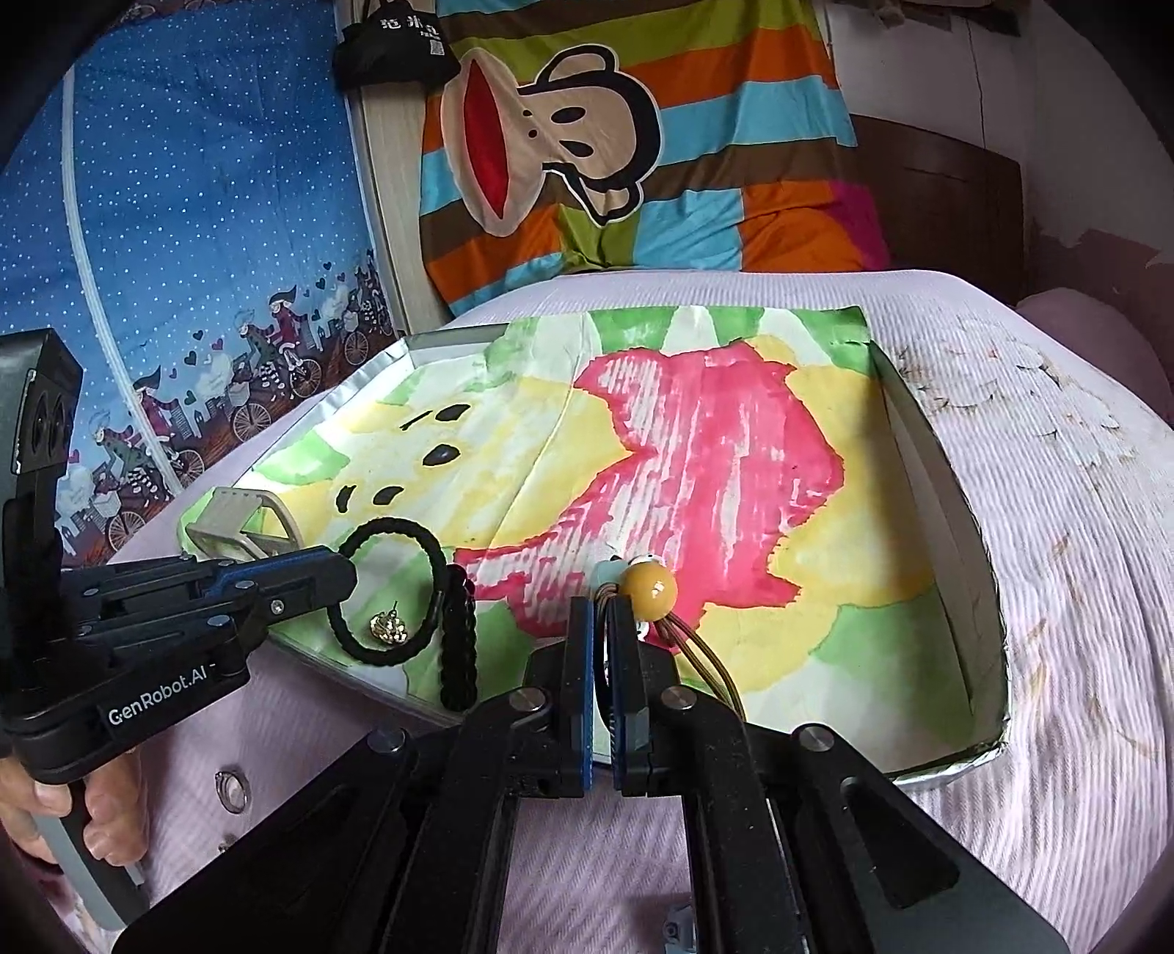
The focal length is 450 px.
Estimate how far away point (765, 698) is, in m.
0.12
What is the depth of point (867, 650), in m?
0.12
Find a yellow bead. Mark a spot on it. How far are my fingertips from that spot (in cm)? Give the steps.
Where the fingertips would meet: at (593, 619), depth ≈ 12.9 cm
Yellow bead: at (650, 584), depth ≈ 12.8 cm
Ahead = object depth - fingertip depth = 12.8 - 12.9 = -0.1 cm
Right of the fingertips ≈ 1.6 cm
Down from the fingertips ≈ -1.1 cm
Distance = √(ahead² + right² + down²) = √((-0.1)² + 1.6² + (-1.1)²) = 1.9 cm
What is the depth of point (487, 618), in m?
0.16
